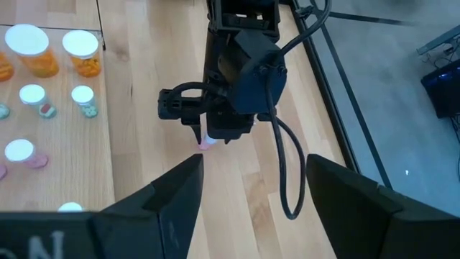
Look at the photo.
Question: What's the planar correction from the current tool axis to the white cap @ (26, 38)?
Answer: Move 11.4 inches to the left and 2.4 inches up.

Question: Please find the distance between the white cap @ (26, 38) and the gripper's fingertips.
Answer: About 14.9 inches straight-line.

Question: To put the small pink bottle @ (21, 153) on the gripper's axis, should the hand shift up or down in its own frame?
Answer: Shift down.

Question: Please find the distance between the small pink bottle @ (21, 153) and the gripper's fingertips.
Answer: About 12.1 inches straight-line.

